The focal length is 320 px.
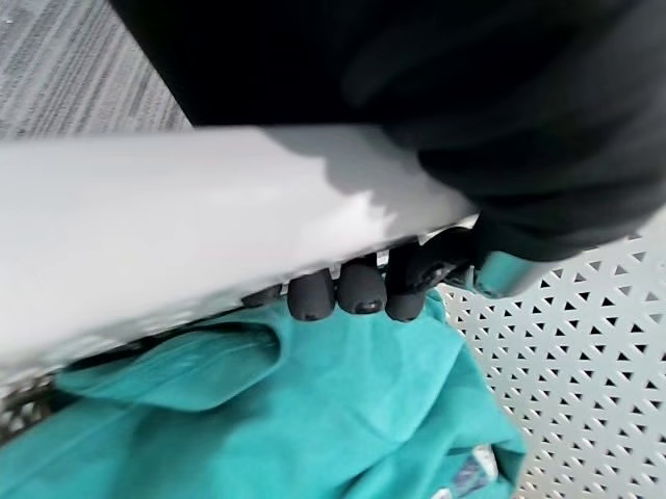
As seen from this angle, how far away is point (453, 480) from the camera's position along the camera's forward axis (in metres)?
0.169

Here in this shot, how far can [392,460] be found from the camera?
15.4 centimetres

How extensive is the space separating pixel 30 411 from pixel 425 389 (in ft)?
0.552

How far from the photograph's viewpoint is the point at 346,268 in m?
0.103

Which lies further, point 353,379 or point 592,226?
point 353,379

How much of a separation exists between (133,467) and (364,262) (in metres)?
0.106

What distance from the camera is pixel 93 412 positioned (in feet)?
0.386

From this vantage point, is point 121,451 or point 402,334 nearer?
point 121,451

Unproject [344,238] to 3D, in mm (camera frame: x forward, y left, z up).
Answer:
(68, -1, 6)

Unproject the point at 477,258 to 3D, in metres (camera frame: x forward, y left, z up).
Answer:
(0.101, -0.042, 0.003)

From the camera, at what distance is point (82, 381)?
118mm

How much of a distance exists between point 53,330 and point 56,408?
111 mm

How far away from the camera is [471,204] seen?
0.082m

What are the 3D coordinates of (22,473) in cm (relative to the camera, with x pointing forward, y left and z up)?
(10.4, 10.5, -6.7)

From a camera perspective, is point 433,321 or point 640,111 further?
point 433,321

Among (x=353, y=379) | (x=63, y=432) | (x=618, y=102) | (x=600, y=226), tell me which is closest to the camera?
(x=618, y=102)

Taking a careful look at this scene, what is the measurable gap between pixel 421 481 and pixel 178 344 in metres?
0.125

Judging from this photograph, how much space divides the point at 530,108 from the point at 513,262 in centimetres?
5.1

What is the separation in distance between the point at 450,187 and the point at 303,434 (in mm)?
109

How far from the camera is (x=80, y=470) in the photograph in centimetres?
10.9

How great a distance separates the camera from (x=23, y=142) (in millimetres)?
42

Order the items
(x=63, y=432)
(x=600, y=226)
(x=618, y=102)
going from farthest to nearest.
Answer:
(x=63, y=432) > (x=600, y=226) > (x=618, y=102)

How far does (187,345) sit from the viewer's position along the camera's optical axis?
0.127 m
